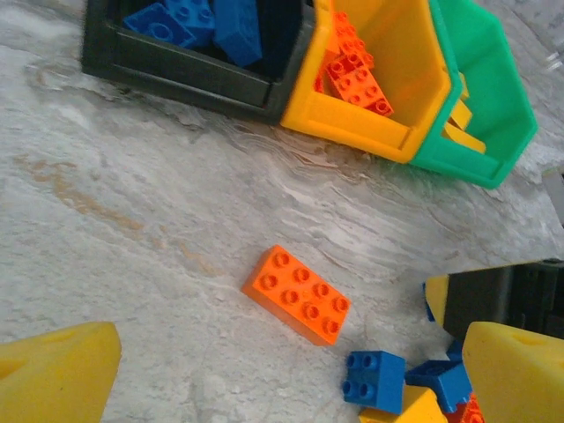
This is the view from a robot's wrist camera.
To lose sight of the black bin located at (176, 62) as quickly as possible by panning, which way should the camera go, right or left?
Right
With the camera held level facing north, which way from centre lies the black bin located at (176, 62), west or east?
West
